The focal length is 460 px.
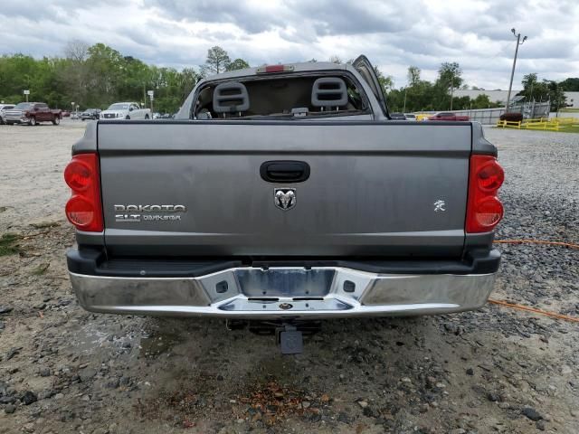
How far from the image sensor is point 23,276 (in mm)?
4426

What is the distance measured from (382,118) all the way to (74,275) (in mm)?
3044

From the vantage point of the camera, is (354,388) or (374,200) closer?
(374,200)

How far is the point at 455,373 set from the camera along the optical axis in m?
2.93

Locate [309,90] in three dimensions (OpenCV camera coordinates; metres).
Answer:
(0.22, -1.38, 5.04)

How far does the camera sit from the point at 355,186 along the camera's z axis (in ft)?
7.54

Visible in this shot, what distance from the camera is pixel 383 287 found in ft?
7.53

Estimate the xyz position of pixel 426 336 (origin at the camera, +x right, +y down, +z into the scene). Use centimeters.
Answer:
(102, 89, 341)

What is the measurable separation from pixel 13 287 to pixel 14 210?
11.4 ft

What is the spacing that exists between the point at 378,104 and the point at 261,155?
2.51 metres

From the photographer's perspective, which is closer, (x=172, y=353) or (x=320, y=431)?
(x=320, y=431)

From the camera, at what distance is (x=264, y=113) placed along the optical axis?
16.9 feet

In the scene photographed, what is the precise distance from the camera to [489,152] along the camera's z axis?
89.4 inches

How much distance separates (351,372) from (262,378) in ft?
1.86

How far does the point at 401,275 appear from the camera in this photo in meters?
2.30

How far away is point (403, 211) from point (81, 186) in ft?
5.25

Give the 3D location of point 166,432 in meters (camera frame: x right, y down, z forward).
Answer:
(-0.64, 1.11, 2.37)

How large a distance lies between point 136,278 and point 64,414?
0.93 metres

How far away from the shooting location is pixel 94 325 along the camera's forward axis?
352 centimetres

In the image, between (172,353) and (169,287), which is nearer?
(169,287)

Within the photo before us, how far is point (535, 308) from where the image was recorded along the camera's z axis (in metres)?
3.85
